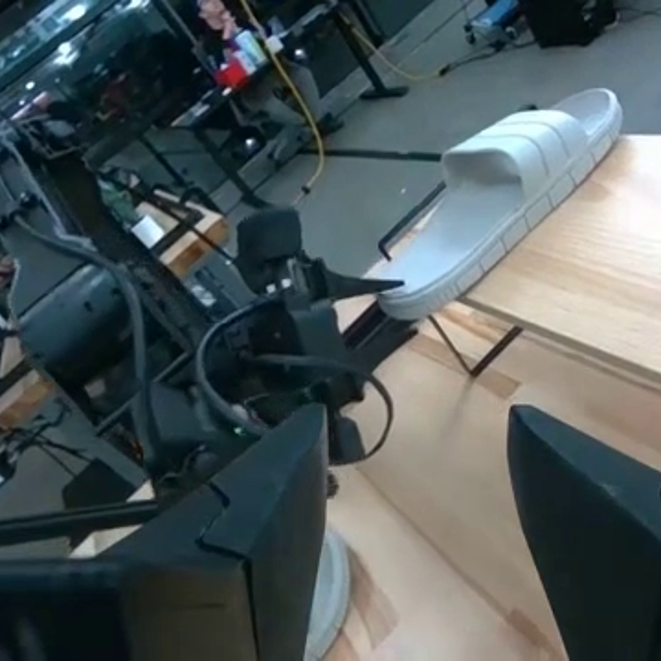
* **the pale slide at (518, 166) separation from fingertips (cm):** 37.2
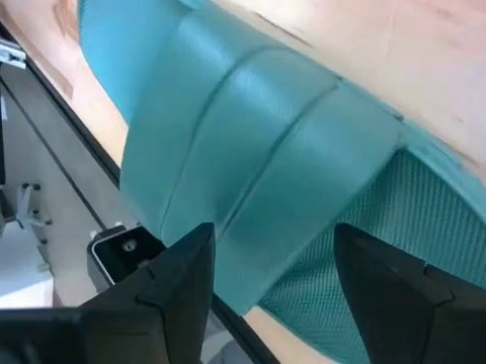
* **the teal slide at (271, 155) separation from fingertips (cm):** 3.1
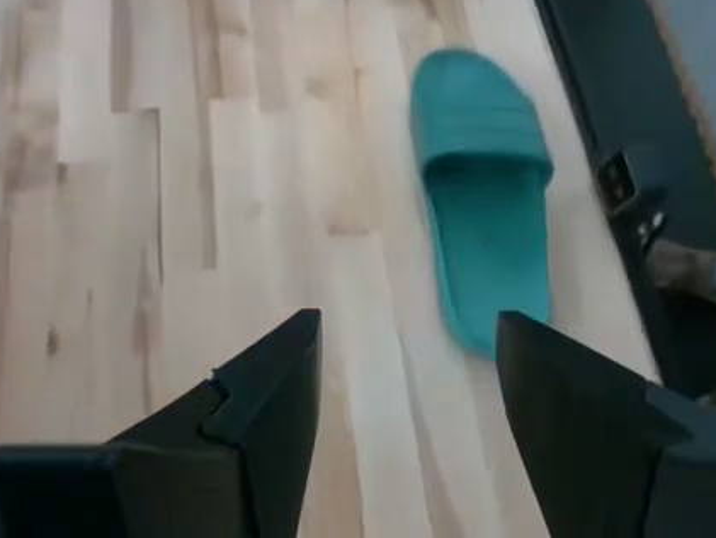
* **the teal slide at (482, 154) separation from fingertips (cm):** 31.2
